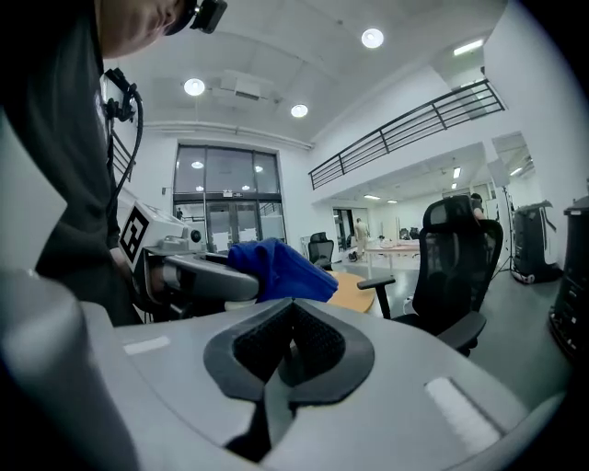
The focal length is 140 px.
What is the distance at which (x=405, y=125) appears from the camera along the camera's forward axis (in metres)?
2.314

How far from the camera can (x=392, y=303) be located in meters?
1.639

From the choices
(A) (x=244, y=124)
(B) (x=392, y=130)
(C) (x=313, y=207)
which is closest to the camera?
(B) (x=392, y=130)

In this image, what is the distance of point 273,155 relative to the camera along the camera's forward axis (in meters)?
5.063

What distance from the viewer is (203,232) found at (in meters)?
3.621

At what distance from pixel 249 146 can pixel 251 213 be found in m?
2.438

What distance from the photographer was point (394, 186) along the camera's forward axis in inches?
158.61

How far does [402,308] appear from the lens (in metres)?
1.437

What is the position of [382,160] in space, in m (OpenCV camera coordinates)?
(2.231, -1.787, 2.981)

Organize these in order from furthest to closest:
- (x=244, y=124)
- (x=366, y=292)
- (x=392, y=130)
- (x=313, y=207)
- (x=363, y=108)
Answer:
1. (x=313, y=207)
2. (x=244, y=124)
3. (x=363, y=108)
4. (x=392, y=130)
5. (x=366, y=292)

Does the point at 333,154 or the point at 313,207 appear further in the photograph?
the point at 313,207

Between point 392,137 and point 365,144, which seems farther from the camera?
point 365,144

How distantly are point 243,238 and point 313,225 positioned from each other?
103.94 inches

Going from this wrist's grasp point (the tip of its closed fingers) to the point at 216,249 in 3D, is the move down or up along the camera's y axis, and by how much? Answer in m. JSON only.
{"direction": "down", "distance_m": 0.509}

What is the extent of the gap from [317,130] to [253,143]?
8.106 ft

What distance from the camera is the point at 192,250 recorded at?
0.159 metres

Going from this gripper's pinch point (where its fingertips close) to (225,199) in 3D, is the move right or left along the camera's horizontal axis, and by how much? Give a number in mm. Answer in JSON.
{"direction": "left", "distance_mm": 2109}

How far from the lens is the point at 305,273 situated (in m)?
0.140

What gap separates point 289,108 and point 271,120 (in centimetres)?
81.7

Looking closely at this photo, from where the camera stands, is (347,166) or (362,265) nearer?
(347,166)

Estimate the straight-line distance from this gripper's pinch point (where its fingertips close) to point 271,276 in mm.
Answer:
24

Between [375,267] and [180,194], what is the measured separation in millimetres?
6000

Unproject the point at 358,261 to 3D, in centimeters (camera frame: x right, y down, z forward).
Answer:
(246.3, 120.7, 503.5)

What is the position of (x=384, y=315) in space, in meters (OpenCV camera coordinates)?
(0.568, 0.544, 0.712)

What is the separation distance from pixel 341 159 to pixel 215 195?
13.431 feet

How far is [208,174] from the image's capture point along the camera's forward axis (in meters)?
3.793

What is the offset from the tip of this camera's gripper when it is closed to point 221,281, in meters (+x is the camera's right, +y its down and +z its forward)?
(-0.057, -0.009, 0.002)
